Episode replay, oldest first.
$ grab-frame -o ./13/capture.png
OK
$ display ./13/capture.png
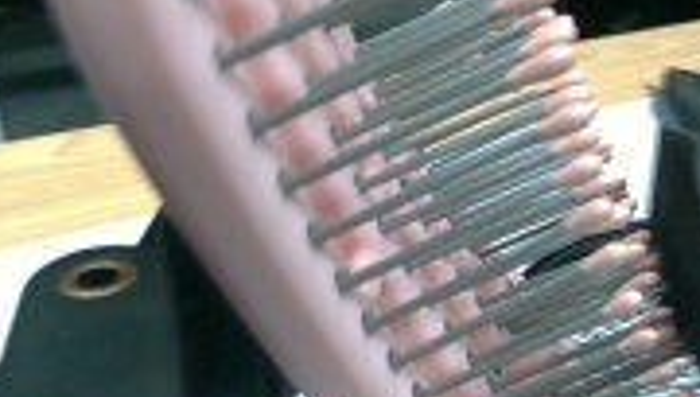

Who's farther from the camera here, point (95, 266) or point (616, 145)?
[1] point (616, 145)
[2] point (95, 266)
[1]
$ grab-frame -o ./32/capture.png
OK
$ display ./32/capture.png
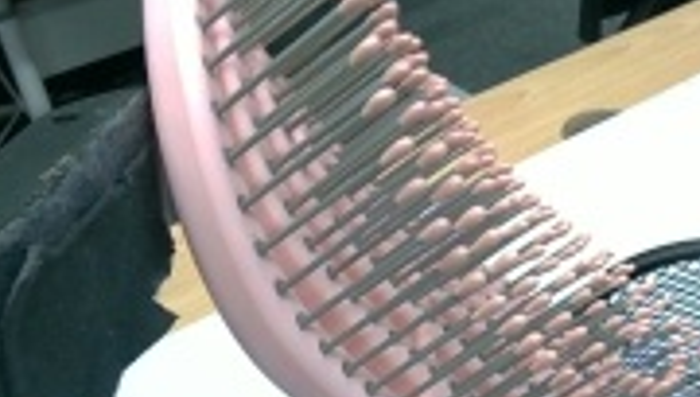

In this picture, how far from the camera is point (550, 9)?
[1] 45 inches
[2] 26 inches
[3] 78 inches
[3]
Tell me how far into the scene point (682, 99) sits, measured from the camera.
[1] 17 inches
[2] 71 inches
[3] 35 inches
[1]
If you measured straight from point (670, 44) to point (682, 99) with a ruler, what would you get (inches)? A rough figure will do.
4 inches.
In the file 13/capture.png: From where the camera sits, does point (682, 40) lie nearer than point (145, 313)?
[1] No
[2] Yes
[1]
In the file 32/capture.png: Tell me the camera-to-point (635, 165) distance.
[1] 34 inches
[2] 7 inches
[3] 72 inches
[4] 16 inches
[4]
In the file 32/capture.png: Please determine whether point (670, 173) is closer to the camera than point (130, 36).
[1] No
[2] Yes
[2]
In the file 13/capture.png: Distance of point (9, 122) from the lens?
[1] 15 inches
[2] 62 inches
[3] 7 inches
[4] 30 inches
[2]
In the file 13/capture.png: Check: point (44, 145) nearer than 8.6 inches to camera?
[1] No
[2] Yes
[1]
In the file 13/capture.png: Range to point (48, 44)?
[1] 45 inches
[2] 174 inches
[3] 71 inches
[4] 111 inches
[3]
